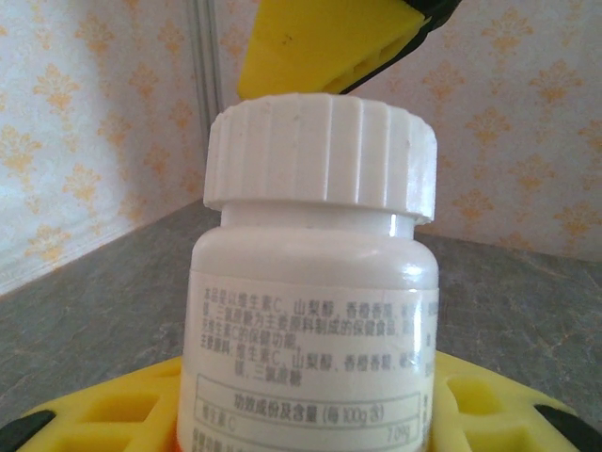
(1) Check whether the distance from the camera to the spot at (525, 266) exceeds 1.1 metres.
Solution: no
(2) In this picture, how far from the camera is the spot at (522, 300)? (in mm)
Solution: 417
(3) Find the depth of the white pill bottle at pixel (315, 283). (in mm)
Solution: 50
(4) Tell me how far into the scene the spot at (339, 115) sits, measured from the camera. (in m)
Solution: 0.052
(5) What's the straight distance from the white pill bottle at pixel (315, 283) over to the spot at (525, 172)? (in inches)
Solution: 23.6
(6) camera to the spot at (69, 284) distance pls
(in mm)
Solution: 458
